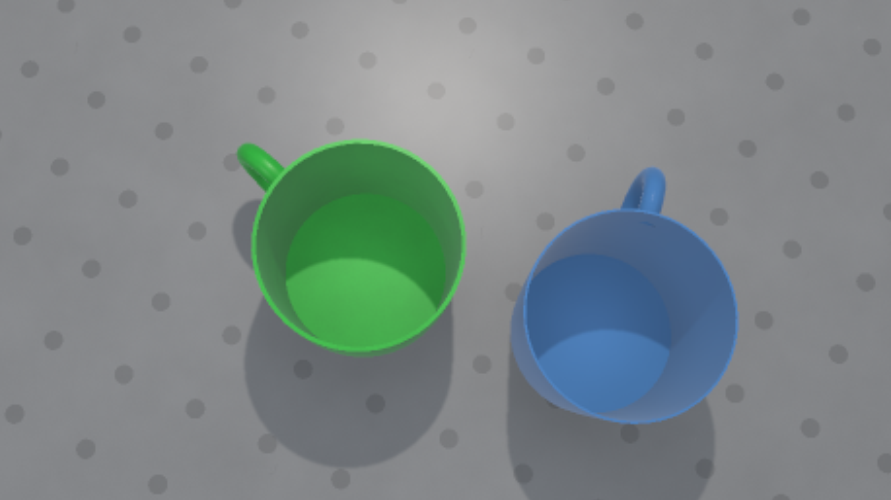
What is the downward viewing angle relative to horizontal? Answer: 81°
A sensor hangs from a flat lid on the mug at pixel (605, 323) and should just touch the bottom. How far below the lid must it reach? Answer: 9.5 centimetres
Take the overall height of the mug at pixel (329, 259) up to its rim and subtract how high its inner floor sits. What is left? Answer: 9.3 centimetres
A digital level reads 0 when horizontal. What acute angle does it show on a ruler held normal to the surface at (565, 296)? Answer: 90°
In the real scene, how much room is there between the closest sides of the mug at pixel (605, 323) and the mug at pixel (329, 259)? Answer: 2.8 centimetres
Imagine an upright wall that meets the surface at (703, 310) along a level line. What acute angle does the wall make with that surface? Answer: 3°
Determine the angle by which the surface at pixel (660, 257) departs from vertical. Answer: 3°
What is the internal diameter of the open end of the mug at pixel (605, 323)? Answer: 8.9 centimetres
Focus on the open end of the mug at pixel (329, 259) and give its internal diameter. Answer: 8.9 centimetres
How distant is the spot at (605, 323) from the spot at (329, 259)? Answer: 14.5 centimetres
